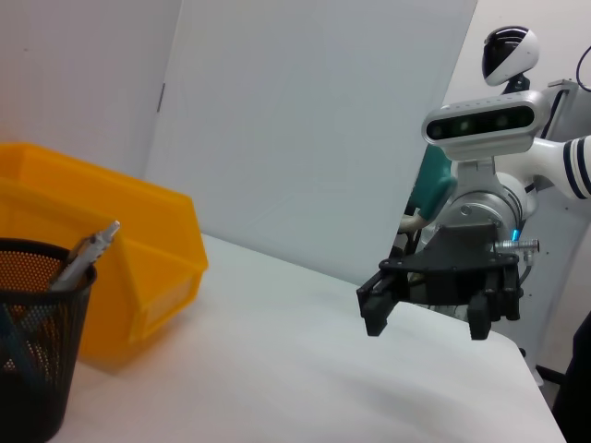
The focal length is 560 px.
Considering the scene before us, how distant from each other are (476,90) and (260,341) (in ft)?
6.88

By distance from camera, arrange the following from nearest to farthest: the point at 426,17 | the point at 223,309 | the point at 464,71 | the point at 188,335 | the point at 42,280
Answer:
1. the point at 42,280
2. the point at 188,335
3. the point at 223,309
4. the point at 426,17
5. the point at 464,71

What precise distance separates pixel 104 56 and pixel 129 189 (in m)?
0.22

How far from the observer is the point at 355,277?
85.1 cm

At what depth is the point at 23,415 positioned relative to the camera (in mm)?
318

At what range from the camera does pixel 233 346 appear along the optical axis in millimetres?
535

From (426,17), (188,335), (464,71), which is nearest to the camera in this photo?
(188,335)

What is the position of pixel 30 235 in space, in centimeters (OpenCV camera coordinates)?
(-19.6, 0.9, 43.1)

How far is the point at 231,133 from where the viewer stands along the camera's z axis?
2.793 feet

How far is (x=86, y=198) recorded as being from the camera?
555 millimetres

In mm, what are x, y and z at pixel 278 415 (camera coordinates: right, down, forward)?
(-8, 151, 444)

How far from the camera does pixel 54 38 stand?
571 mm

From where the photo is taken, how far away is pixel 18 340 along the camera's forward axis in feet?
1.00

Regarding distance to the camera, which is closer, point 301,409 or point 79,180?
point 301,409

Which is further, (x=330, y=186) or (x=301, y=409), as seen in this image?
(x=330, y=186)

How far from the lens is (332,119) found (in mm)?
817

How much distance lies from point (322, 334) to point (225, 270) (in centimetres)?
17.5

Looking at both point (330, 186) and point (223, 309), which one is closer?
point (223, 309)

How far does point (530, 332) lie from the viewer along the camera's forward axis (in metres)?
2.03

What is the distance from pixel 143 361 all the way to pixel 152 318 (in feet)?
0.13

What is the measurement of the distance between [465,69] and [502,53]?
0.40m

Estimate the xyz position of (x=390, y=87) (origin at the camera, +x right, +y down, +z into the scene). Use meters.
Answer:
(0.142, -0.192, 0.794)

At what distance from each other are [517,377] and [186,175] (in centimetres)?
54.2
